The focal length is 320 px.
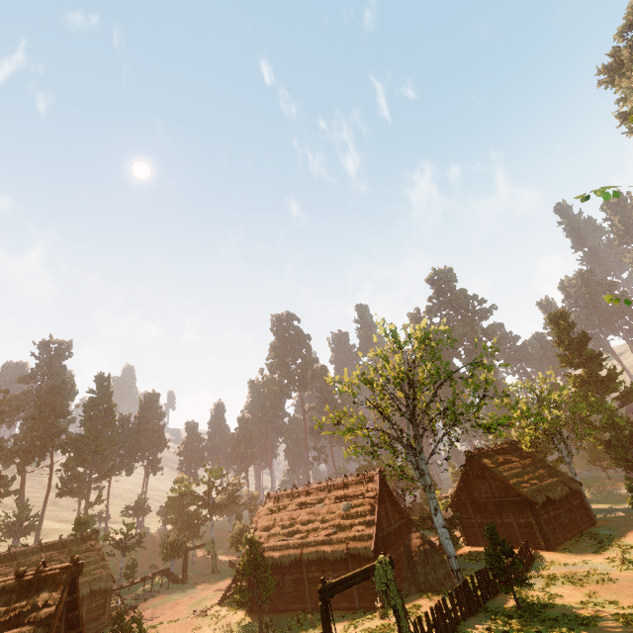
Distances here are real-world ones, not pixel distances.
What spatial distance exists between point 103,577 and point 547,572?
38209mm

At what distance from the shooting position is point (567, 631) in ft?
42.2

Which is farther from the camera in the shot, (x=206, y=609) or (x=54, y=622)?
(x=206, y=609)

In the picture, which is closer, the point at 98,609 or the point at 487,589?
the point at 487,589

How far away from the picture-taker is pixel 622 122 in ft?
202

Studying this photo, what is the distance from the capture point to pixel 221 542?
62.6m

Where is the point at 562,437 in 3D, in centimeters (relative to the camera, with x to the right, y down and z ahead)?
(2582, 1273, 3325)

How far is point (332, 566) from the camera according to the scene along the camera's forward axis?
2316cm

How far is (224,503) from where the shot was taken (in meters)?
52.6

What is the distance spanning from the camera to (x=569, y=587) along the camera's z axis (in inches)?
725

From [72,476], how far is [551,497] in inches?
2947

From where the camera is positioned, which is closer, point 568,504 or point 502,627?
point 502,627

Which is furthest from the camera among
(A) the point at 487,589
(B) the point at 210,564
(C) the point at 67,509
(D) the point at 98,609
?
(C) the point at 67,509

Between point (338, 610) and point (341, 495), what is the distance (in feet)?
23.8

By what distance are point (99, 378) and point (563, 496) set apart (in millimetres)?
83187

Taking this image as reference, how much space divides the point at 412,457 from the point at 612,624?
1047 cm

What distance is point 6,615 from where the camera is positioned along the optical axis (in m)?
13.3

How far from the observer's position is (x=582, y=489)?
3206 centimetres

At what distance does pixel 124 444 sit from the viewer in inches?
2741

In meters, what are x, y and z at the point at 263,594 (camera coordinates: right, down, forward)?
(-3.81, 20.05, 22.80)

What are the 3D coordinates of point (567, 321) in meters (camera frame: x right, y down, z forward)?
(36.44, 0.79, 46.00)

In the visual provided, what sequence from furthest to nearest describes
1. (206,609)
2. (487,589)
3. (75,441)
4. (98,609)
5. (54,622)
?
(75,441), (98,609), (206,609), (487,589), (54,622)

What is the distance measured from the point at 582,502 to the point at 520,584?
21.0 m
